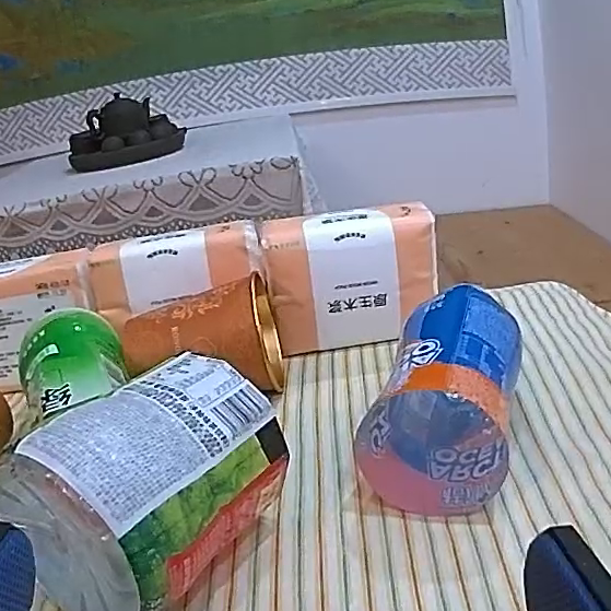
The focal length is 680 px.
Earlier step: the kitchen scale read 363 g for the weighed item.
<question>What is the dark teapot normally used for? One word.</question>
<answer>Brewing</answer>
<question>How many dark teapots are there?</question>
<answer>There is one dark teapot.</answer>
<question>gripper aperture needed for the blue-orange bottle located at (444,407)? Don't use digits.</question>
<answer>Two inches.</answer>
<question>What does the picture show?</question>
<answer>A striped cloth holds a bottle, a printed bag, a green container, an orange-brown cylinder and tissue packs, with a dark tea set on a lace-covered table behind.</answer>
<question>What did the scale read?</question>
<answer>The scale read 363 g.</answer>
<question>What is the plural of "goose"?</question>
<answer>Geese</answer>
